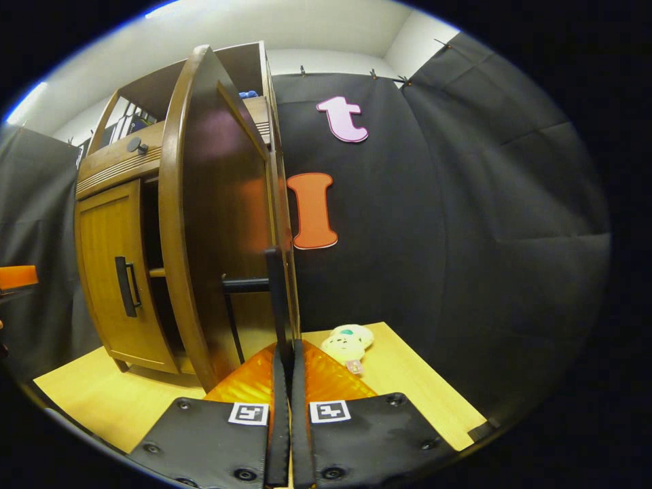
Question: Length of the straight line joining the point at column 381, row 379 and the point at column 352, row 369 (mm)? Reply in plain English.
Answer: The 3D distance between the point at column 381, row 379 and the point at column 352, row 369 comes to 89 millimetres.

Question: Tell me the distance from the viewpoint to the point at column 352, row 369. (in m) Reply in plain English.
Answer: Relative to the camera, the point at column 352, row 369 sits at a depth of 0.489 metres.

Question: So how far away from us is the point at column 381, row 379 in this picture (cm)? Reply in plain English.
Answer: The point at column 381, row 379 sits 46.2 centimetres from the camera.

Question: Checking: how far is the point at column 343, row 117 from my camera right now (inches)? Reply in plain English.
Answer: The depth of the point at column 343, row 117 is 32.8 inches.

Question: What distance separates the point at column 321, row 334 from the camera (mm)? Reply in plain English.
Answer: The camera is separated from the point at column 321, row 334 by 835 millimetres.

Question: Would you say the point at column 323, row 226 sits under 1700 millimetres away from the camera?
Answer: Yes.

